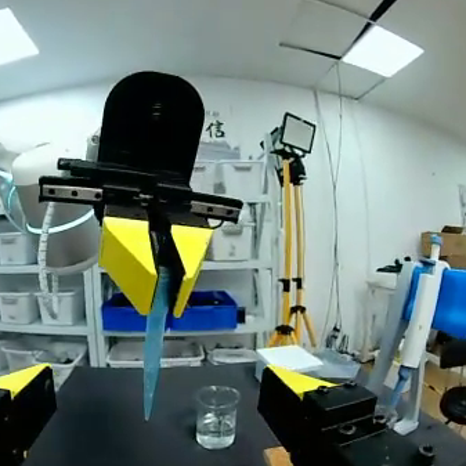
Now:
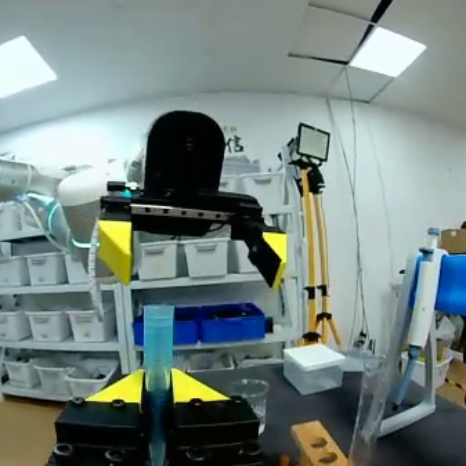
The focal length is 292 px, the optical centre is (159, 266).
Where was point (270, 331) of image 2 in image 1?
[242, 321]
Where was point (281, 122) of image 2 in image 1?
[266, 110]
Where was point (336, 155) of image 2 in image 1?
[320, 148]
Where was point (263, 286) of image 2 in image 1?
[237, 276]
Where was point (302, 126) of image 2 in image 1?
[287, 116]
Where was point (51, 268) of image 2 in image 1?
[21, 248]
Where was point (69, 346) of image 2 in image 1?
[37, 329]
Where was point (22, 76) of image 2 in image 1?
[4, 50]
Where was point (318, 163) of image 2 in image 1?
[301, 155]
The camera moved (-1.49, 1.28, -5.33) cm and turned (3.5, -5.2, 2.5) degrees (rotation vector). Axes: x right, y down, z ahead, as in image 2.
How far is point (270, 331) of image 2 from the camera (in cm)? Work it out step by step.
Match in image 1: (242, 321)
Lens distortion: too large to triangulate
Depth ≈ 186.6 cm
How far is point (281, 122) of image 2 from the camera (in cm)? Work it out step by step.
Match in image 1: (266, 110)
Lens distortion: too large to triangulate
Depth ≈ 229.1 cm
